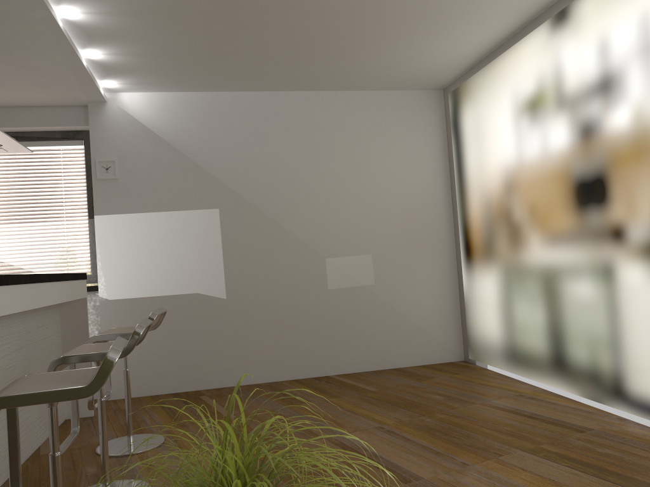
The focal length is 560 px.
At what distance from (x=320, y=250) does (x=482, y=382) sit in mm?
1888

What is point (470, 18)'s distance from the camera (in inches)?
159

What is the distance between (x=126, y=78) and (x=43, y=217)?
155 centimetres

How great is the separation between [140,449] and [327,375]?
2.23m

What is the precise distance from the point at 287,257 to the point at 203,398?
1.48 metres

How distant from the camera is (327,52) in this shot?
4499 mm

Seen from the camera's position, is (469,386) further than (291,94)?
No

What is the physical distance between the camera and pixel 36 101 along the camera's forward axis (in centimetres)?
494

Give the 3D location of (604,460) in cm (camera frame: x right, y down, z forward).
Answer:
(139, 108, 280)

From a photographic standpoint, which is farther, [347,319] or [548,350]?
[347,319]

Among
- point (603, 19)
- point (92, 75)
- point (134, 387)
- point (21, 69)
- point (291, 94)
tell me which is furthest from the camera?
point (291, 94)

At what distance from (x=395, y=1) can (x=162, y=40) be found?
167 centimetres

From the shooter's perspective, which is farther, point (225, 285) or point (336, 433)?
point (225, 285)

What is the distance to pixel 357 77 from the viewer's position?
5142 mm

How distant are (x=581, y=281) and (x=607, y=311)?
293 mm

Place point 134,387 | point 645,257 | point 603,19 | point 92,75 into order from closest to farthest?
1. point 645,257
2. point 603,19
3. point 92,75
4. point 134,387

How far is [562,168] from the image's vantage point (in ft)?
12.7

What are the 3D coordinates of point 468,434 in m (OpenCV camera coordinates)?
(0.86, 1.14, 3.35)

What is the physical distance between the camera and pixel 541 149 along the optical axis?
410 centimetres

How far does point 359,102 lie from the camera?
18.2 feet

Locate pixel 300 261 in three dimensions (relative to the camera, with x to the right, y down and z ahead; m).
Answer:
(-0.23, 0.17, 5.37)

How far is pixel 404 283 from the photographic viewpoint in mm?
5560

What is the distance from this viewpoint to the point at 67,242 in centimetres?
525
